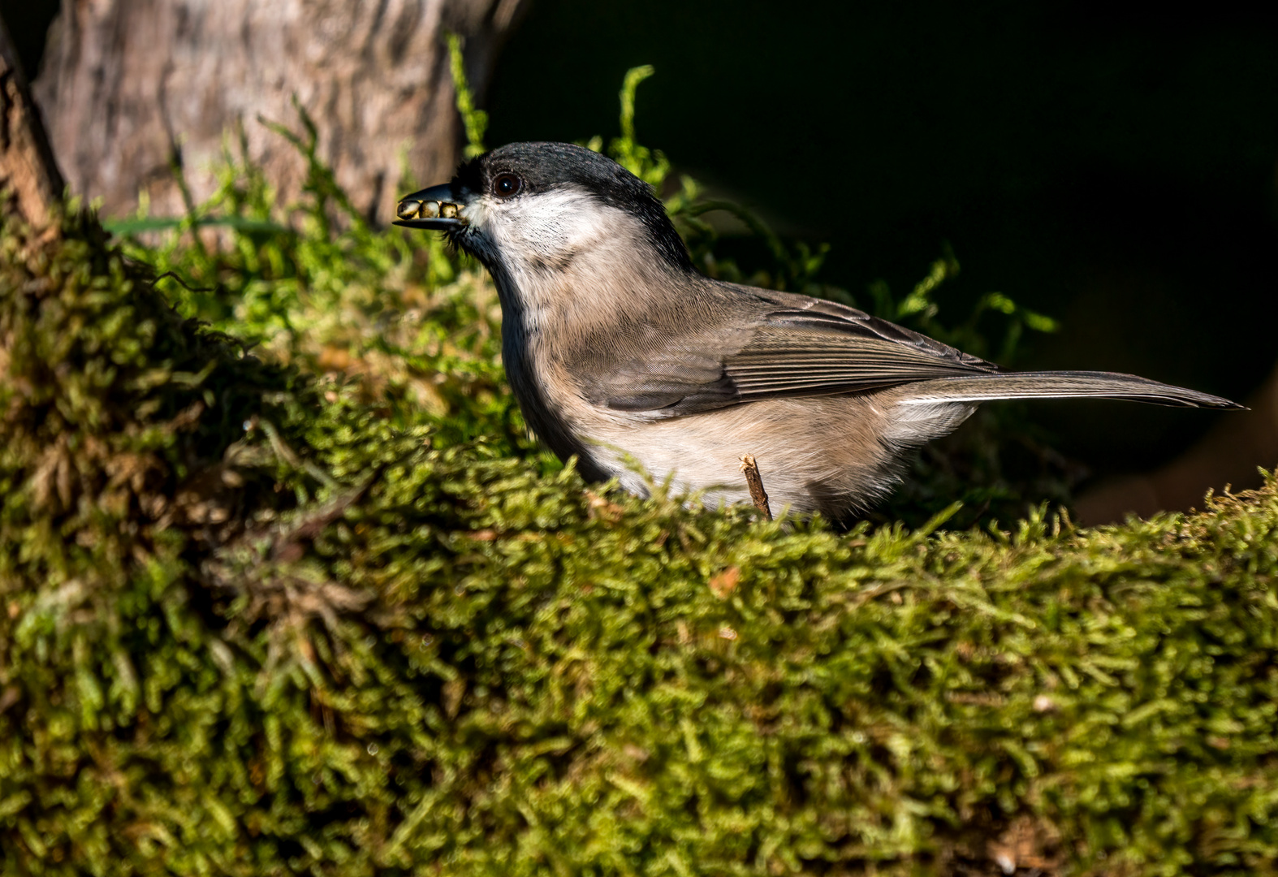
**Question:** Guess the length of the small bird at (703, 348). Report lengths in centimeters. Just the number.
**Answer:** 12.0

